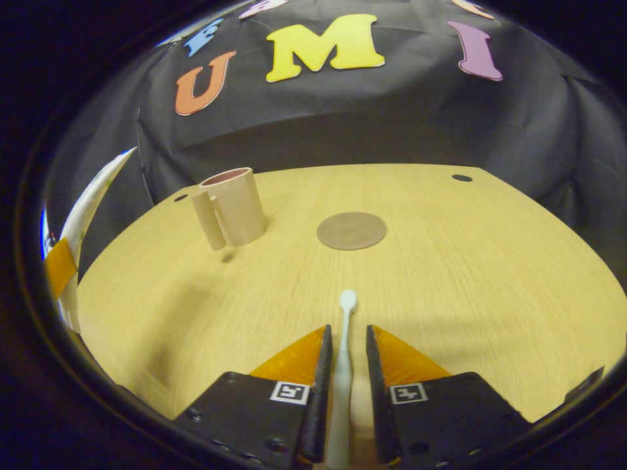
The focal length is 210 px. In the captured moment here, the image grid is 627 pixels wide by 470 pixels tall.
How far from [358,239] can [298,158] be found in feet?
1.53

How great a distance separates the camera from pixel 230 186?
0.25 metres

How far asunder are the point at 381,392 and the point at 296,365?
0.157 ft

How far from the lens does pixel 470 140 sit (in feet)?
1.39

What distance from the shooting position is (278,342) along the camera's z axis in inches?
6.18

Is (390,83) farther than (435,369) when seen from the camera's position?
Yes

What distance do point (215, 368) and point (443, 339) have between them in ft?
0.66

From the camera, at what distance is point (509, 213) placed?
9.85 inches

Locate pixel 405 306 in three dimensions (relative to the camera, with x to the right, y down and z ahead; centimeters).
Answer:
(8.1, 7.3, 16.4)

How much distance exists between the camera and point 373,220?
297 millimetres

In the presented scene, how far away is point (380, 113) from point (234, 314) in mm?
610

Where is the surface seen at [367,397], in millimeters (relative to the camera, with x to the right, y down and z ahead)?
(30, 132, 101)

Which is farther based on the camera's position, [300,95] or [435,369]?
[300,95]

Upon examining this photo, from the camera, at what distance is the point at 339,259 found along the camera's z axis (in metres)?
0.24

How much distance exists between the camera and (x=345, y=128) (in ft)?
1.74

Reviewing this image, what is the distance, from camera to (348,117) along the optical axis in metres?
0.50

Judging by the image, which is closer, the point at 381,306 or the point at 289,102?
the point at 381,306

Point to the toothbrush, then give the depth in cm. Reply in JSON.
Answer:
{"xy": [343, 352], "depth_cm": 13.1}
